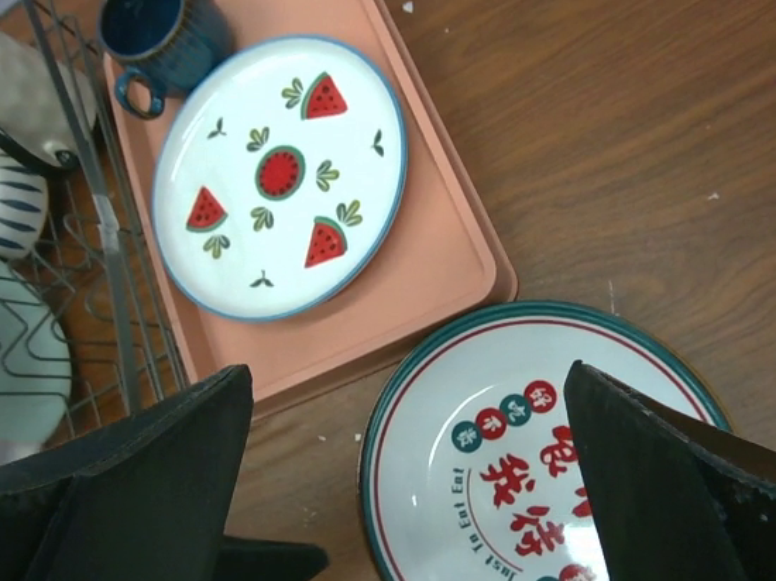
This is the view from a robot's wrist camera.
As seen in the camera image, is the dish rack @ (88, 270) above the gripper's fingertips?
yes
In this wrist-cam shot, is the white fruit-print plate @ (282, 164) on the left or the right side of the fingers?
left
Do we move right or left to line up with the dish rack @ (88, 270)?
left
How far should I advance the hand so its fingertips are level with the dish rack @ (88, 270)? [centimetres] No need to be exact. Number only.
25
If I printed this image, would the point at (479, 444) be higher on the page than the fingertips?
no
